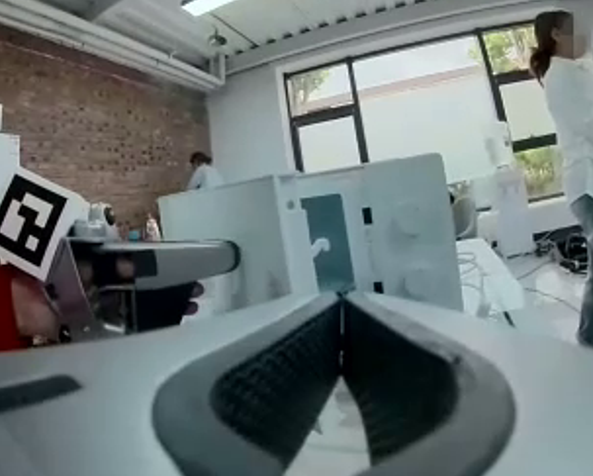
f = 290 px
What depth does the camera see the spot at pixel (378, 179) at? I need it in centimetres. 34.1 centimetres
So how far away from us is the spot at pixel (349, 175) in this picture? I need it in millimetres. 371 millimetres
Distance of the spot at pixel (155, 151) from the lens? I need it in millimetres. 3090 millimetres
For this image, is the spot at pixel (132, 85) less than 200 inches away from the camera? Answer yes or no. yes
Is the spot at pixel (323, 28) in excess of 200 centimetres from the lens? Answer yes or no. yes
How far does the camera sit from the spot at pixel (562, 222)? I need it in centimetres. 247.5 centimetres
